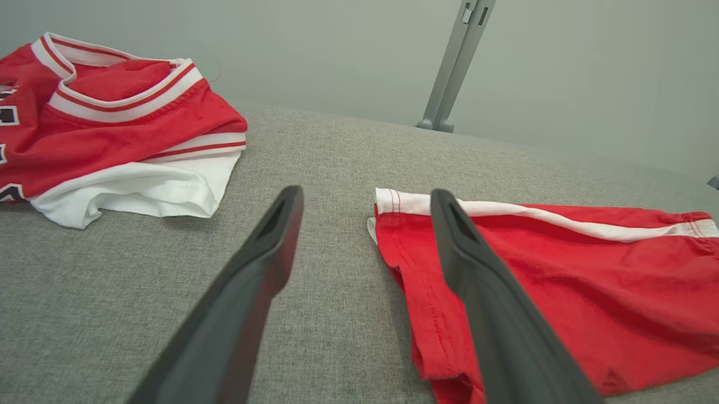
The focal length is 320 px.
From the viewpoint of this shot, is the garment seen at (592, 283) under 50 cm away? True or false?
True.
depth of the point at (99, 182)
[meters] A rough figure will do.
~0.19 m.
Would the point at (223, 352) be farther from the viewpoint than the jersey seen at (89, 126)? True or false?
False.
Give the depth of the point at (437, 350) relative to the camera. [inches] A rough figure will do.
~7 in.
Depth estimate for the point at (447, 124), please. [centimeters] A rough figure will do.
~71 cm.
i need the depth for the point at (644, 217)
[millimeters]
~302 mm.
